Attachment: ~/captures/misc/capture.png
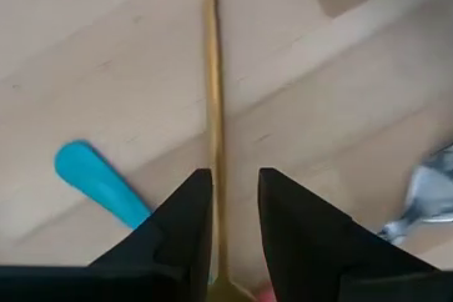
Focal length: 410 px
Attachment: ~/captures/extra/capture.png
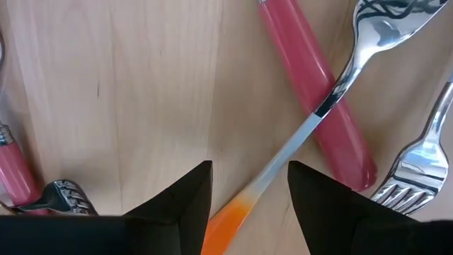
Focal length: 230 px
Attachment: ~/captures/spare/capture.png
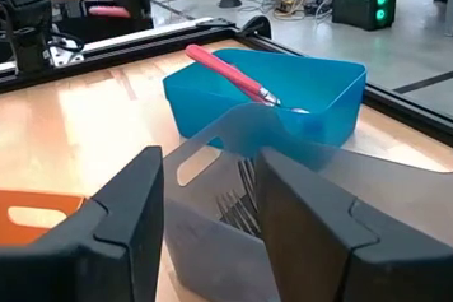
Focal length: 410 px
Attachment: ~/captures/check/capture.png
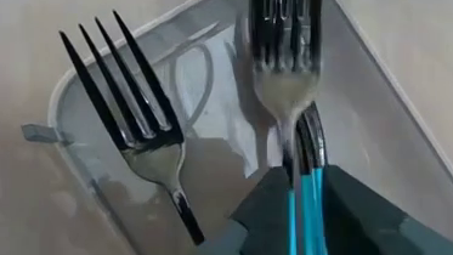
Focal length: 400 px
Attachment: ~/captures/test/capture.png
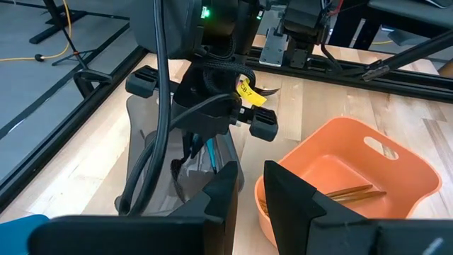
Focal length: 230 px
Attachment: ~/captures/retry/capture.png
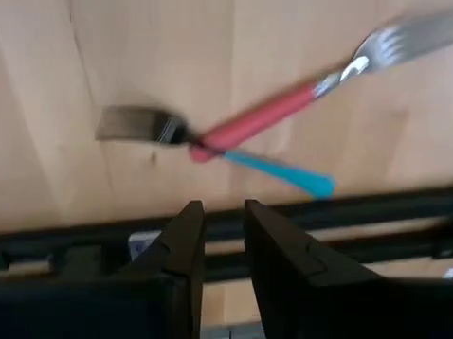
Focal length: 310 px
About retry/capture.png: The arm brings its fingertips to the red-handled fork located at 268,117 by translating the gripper 4 centimeters to the right, 1 centimeter up and 12 centimeters forward.
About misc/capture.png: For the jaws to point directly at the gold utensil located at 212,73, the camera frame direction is up.
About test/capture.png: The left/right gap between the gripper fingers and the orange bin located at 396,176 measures 22 centimeters to the right.
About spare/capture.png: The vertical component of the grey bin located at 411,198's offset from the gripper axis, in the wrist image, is 10 centimeters down.
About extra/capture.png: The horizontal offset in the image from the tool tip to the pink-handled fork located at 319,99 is 3 centimeters to the right.
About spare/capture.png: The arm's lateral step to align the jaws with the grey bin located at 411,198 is 15 centimeters to the right.
